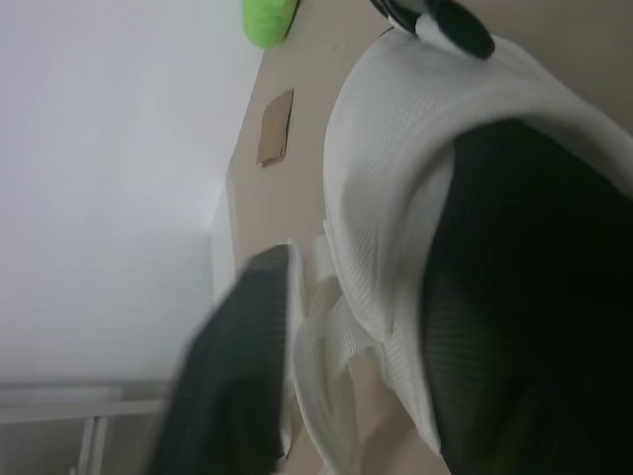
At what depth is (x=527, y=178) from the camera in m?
0.080

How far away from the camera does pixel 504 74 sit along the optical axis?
0.081 meters

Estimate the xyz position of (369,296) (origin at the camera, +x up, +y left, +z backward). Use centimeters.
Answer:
(-1.3, -1.1, -8.5)

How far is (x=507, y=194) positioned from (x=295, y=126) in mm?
286

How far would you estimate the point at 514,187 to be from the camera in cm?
7.9

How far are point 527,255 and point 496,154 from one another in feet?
0.070

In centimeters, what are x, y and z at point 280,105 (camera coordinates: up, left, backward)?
(12.8, 3.8, -38.3)

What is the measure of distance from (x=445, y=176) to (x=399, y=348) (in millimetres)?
38

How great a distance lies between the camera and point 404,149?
0.081 metres

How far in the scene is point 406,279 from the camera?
3.16 inches

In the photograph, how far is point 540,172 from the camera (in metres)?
0.080

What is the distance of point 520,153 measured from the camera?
0.081m

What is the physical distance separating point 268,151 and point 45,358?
2.434 ft

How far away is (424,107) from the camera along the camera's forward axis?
0.268ft

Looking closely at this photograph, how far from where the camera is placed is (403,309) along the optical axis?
0.267 ft

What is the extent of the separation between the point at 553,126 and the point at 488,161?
1.7 cm

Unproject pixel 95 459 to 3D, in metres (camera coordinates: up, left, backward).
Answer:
(-0.469, 0.468, -0.801)
